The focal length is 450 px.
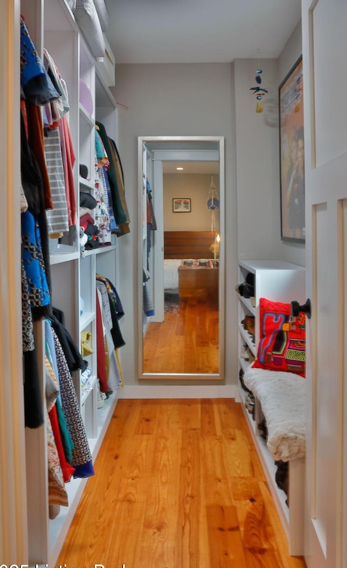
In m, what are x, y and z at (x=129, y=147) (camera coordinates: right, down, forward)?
(-0.32, -0.99, 3.26)

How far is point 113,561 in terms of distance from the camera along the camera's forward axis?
5.38 ft

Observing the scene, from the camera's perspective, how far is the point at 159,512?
1.94m

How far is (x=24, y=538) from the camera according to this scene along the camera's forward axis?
1.01 meters

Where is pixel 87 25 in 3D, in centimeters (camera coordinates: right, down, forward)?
(-39, -116, 199)

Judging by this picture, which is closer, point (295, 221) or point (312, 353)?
point (312, 353)

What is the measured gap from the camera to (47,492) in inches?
61.4

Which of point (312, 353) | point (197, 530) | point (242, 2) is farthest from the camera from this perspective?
point (242, 2)

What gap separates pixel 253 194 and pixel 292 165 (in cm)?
49

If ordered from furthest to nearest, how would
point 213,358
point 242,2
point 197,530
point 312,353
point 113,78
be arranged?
1. point 213,358
2. point 113,78
3. point 242,2
4. point 197,530
5. point 312,353

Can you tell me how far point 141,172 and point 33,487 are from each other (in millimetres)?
2263

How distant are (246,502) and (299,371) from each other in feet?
2.14

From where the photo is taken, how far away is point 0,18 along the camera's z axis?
866 mm

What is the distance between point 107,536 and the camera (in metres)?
1.78

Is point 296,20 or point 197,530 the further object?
point 296,20

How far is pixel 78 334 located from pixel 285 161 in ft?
5.87

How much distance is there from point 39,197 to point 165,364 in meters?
2.23

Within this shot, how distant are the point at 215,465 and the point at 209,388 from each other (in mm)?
1041

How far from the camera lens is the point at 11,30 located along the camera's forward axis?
0.89 metres

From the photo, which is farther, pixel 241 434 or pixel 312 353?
pixel 241 434

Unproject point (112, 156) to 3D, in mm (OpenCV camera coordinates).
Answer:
(-394, -824, 2900)

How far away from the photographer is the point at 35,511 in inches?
60.6

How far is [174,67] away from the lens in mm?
3223
